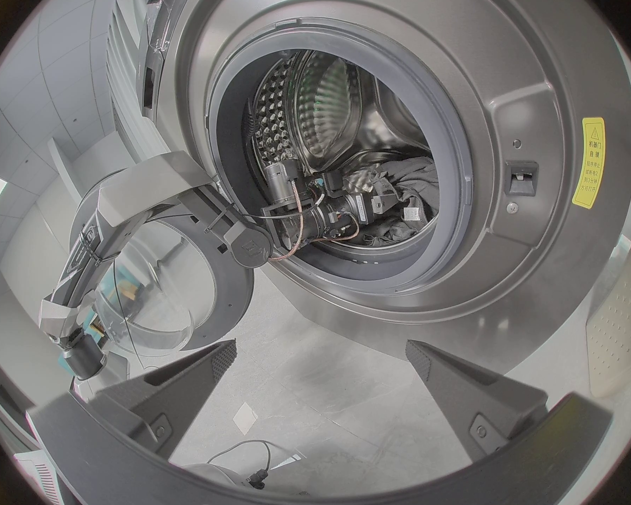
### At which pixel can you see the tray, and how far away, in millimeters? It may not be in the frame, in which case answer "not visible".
not visible

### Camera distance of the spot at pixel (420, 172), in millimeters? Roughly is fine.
Approximately 262mm

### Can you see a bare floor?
Yes

